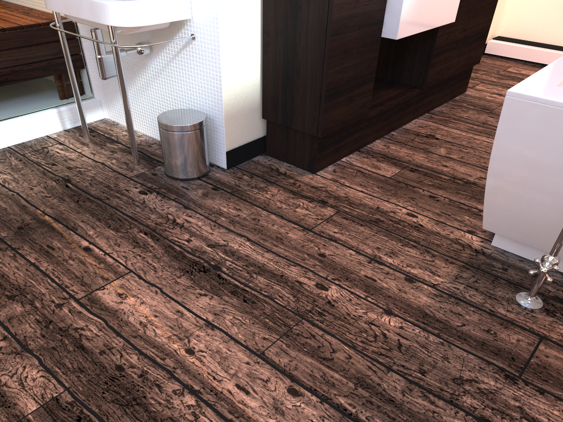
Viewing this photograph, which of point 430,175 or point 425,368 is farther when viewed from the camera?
point 430,175

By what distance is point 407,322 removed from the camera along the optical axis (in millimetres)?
1556

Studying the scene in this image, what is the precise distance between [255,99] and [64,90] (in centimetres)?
113

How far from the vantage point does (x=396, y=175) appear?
2392 millimetres

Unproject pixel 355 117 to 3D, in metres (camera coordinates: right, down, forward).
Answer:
(0.37, -0.56, 2.40)

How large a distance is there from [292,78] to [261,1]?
1.15 feet

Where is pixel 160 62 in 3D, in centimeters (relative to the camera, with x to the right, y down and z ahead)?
(-58, -81, 234)

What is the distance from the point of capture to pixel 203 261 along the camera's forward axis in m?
1.78

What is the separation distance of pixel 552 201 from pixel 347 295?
714 mm

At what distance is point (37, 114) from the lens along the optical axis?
261 cm

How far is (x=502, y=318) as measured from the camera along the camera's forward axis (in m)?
1.58

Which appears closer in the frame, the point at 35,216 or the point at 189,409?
the point at 189,409

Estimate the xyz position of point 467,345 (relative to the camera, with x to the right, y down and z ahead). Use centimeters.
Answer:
(57, 35, 148)

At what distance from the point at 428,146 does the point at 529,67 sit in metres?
2.13

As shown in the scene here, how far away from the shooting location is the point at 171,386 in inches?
52.6

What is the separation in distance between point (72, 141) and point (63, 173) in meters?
0.38

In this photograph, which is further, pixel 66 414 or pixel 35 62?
pixel 35 62

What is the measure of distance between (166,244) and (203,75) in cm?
82

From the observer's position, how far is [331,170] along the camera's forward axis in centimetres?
242

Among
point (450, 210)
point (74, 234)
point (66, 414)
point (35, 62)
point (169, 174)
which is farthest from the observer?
point (35, 62)

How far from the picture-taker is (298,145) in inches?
93.2

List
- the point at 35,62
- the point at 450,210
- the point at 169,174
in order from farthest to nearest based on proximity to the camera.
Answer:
the point at 35,62
the point at 169,174
the point at 450,210

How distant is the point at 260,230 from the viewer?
196 cm
